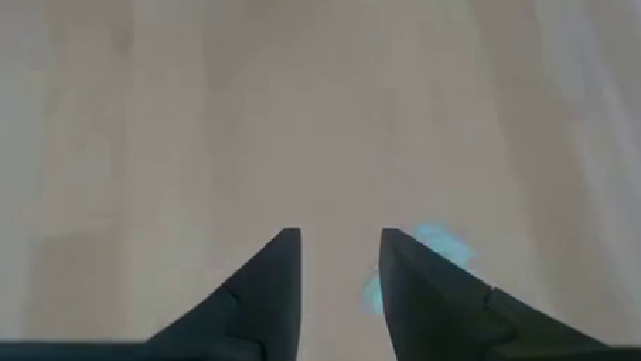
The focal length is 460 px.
distance camera to the spot at [184, 58] ... 28 cm
depth at the spot at [204, 37] ... 29 cm
the spot at [186, 24] observed depth ... 29 cm
